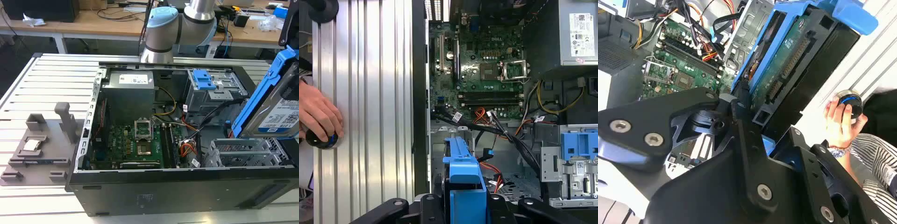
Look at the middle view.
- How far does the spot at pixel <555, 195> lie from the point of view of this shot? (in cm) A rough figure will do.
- around 33 cm
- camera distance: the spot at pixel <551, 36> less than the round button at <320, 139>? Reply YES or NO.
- YES
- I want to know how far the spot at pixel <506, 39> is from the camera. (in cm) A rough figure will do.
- around 47 cm
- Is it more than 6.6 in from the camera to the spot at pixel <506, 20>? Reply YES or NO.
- YES
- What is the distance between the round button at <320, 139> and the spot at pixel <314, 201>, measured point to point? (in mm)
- around 185 mm
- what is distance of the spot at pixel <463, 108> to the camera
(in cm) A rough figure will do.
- around 46 cm
